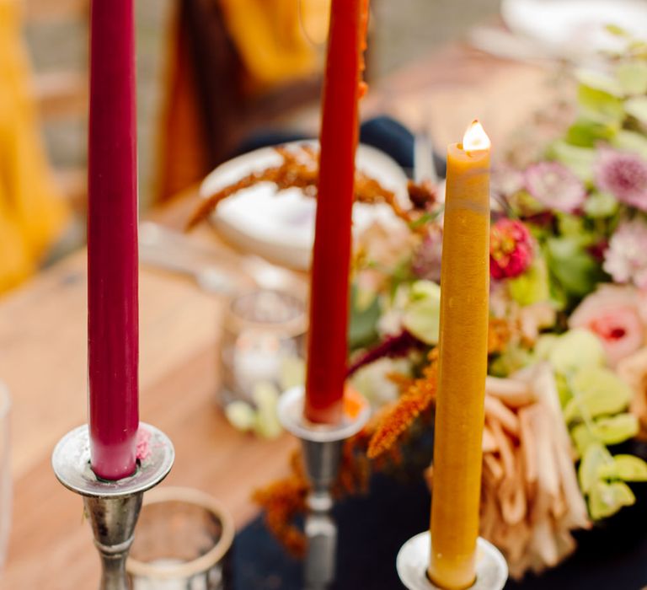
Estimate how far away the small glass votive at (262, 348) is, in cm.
146.6
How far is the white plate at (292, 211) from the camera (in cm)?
198.4
